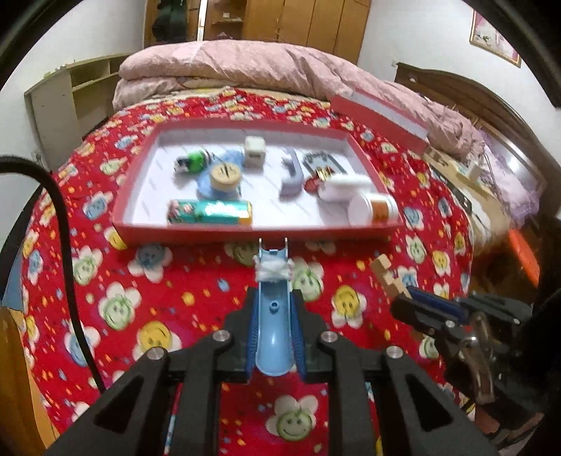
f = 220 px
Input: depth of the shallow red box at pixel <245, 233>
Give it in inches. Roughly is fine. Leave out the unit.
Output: 7
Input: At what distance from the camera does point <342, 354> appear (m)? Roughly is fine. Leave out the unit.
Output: 0.07
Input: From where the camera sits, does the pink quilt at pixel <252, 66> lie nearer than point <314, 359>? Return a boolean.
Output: false
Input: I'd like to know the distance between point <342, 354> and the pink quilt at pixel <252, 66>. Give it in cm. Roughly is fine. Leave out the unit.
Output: 85
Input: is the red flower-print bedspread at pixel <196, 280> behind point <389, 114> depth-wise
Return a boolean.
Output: false
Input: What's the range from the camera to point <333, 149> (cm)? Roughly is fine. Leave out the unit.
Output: 30
